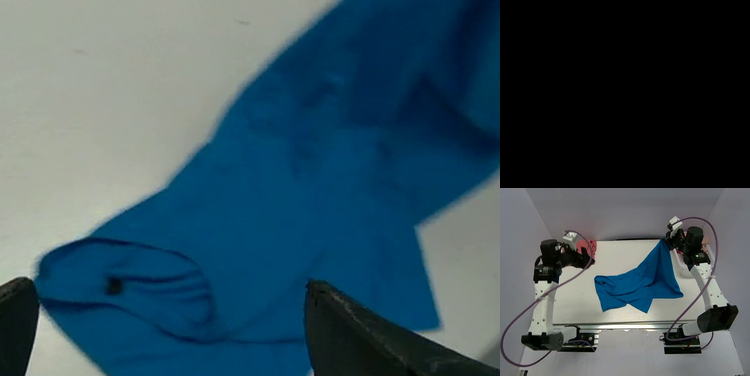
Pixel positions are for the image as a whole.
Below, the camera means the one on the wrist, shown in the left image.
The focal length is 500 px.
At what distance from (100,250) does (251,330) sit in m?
0.171

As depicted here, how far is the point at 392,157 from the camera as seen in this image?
2.069 feet

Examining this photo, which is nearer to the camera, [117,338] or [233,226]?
[117,338]

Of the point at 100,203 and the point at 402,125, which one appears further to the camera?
the point at 402,125

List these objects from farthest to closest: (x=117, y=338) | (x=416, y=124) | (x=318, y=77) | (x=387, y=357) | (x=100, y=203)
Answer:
(x=416, y=124) > (x=318, y=77) > (x=100, y=203) > (x=117, y=338) > (x=387, y=357)

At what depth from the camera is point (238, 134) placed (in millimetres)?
576

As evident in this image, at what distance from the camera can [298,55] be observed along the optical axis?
1.835 ft

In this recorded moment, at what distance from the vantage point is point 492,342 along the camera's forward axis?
1.920 feet

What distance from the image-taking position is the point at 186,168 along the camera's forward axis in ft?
1.781

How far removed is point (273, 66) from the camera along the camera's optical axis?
59.4 centimetres

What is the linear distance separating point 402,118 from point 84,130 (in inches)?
14.32

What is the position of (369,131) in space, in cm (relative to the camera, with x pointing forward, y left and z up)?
(62.7, -14.1, 6.5)

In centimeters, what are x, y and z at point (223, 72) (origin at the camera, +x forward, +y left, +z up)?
(60.9, 3.3, 13.7)

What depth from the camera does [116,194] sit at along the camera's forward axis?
512 mm

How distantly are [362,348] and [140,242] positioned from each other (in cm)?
41.8

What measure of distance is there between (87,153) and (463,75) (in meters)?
0.389

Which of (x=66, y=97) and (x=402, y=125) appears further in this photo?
(x=402, y=125)

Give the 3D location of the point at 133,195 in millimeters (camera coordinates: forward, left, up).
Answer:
(517, 123, -8)

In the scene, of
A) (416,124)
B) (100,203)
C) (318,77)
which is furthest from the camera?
(416,124)

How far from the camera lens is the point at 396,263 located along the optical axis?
0.580 meters

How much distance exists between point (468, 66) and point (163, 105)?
31.2 centimetres

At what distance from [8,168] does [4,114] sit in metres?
0.063

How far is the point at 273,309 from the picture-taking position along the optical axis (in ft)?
1.683
